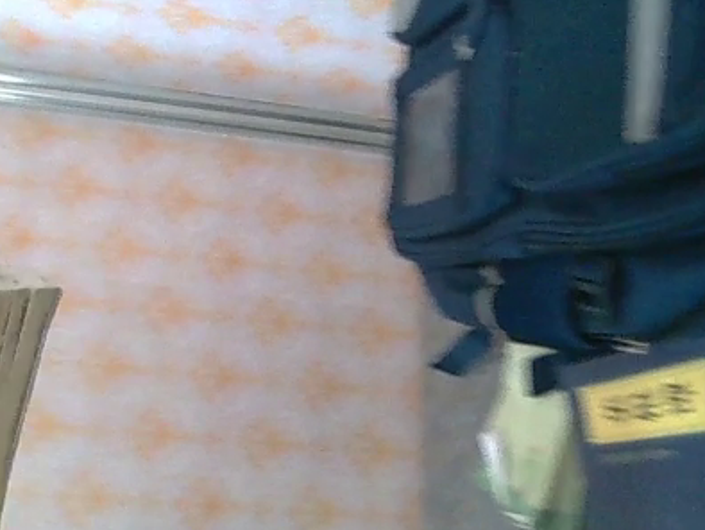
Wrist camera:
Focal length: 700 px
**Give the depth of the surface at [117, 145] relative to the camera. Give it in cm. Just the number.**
85.9

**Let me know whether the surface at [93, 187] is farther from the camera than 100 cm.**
Nope

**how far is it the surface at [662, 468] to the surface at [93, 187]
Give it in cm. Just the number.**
70.7

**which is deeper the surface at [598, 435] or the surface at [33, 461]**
surface at [33, 461]

